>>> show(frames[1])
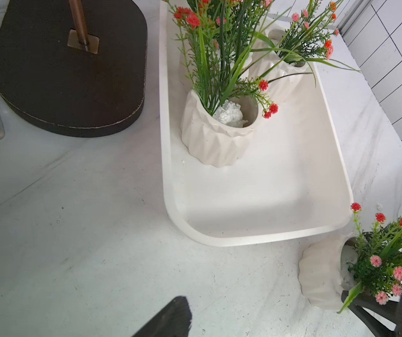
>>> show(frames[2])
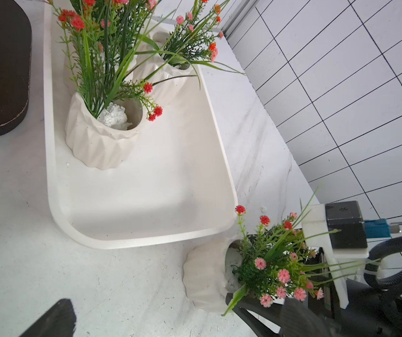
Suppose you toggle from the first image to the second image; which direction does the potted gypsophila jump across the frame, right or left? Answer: Left
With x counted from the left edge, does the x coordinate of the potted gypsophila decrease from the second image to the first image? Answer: No
